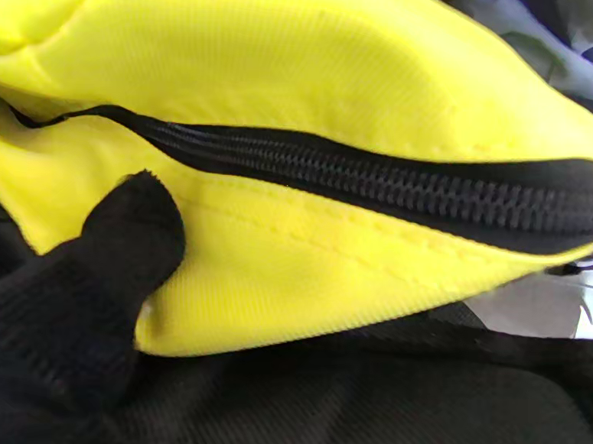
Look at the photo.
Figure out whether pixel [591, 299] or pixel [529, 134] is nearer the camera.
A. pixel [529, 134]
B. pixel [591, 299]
A. pixel [529, 134]
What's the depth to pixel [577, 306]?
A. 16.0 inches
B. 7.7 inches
A. 16.0 inches
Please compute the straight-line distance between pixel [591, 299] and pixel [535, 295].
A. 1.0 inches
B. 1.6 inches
B. 1.6 inches
